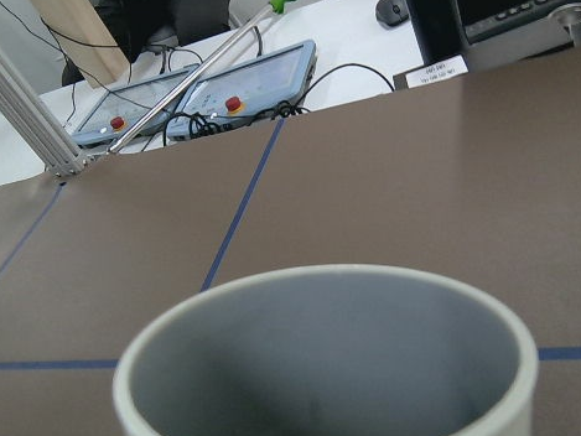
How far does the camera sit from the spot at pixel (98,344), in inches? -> 24.1 inches
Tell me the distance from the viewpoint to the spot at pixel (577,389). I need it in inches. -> 14.5 inches
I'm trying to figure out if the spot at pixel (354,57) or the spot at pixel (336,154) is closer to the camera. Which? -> The spot at pixel (336,154)
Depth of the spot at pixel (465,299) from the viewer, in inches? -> 5.3 inches
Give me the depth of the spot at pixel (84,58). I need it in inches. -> 62.7 inches
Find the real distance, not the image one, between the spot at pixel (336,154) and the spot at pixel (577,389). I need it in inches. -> 15.5 inches
